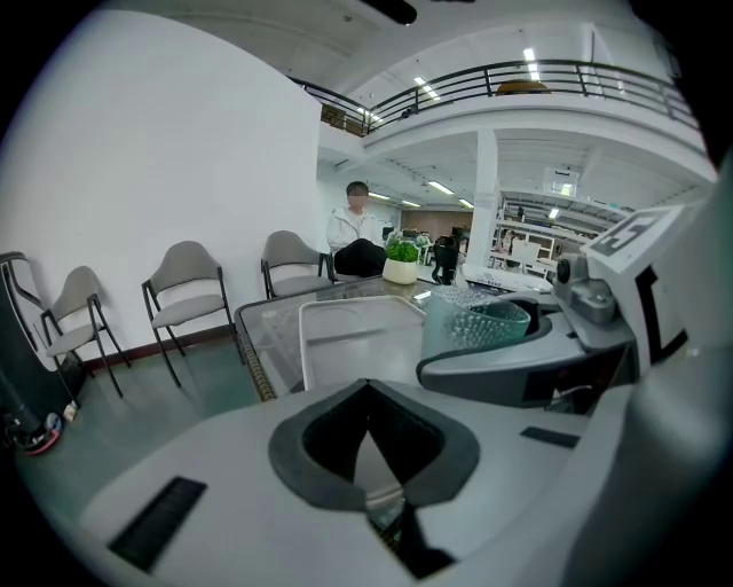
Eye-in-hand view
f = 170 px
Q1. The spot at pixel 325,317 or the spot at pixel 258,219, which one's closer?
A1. The spot at pixel 325,317

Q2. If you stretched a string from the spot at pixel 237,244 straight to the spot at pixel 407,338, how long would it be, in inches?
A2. 55.0 inches

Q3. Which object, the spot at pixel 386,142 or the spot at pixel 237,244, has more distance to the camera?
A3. The spot at pixel 386,142

